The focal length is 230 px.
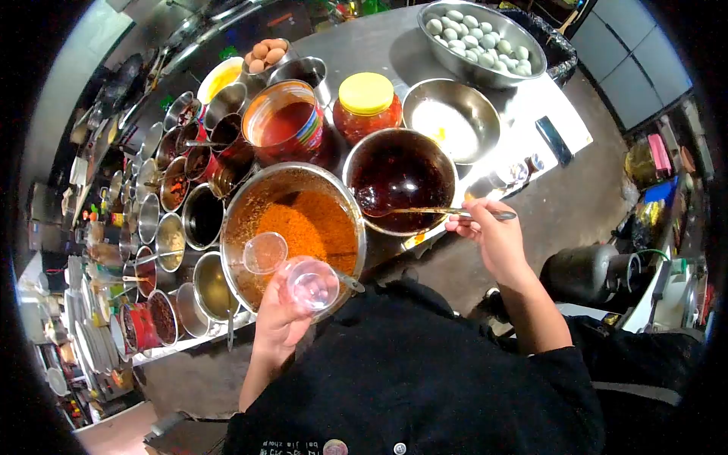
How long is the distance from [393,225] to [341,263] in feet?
0.44

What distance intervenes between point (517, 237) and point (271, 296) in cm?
32.7

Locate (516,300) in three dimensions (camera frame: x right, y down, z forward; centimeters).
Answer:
(21.4, 9.7, 27.0)

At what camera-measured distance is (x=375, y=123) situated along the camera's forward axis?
395 millimetres

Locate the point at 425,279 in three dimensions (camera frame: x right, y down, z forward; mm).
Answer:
(342, 272, 1288)

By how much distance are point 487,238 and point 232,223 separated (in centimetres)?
46.3

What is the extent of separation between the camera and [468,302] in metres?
1.28

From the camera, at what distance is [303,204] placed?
492 mm

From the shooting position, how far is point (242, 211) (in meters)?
0.45

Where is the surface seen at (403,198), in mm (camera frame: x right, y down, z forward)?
(75, -64, 448)

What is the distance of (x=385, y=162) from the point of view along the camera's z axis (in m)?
0.46

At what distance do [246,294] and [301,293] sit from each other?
0.19 m

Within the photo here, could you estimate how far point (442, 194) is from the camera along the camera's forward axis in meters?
0.43

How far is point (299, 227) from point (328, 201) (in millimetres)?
83

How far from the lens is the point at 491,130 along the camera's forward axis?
0.47m

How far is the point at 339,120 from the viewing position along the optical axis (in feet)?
1.35

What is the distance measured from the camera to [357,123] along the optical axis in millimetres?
396

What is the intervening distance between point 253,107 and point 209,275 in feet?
1.34
